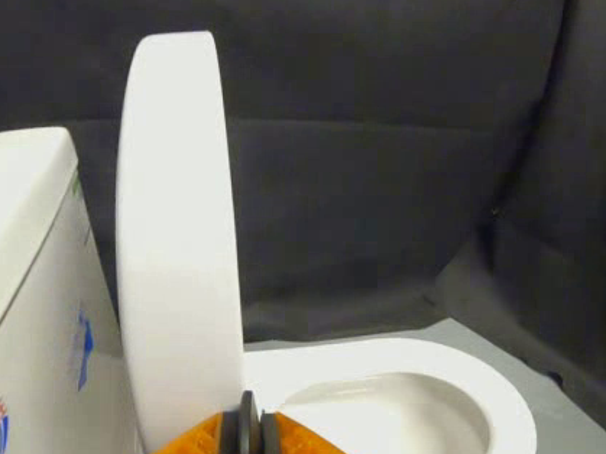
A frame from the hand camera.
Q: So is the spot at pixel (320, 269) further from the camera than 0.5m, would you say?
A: yes
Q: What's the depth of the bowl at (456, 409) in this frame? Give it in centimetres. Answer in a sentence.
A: From where the picture was taken, the bowl at (456, 409) is about 55.8cm away.
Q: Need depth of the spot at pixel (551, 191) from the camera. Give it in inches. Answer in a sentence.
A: The spot at pixel (551, 191) appears at a camera distance of 46.5in.
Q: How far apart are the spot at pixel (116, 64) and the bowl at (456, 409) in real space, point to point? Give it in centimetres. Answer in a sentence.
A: As the crow flies, the spot at pixel (116, 64) to the bowl at (456, 409) is 80.5cm.
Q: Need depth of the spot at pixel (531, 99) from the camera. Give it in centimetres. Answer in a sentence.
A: The distance between the lens and the spot at pixel (531, 99) is 113.0cm.
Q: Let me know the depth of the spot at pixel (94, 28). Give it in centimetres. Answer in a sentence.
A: In camera coordinates, the spot at pixel (94, 28) has a depth of 67.1cm.
